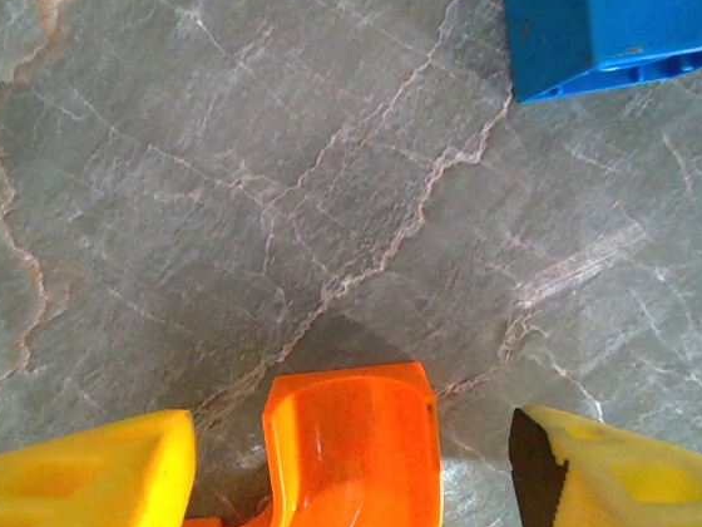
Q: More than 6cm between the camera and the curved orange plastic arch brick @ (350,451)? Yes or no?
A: Yes.
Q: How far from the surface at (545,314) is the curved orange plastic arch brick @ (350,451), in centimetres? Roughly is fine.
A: 5
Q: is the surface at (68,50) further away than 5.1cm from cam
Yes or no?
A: Yes.
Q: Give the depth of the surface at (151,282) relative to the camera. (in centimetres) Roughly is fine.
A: 10
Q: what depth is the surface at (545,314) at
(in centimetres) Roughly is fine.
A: 11
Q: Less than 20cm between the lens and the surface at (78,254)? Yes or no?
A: Yes.
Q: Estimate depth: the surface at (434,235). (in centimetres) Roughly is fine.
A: 10
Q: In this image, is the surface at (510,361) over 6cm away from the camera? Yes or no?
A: Yes.
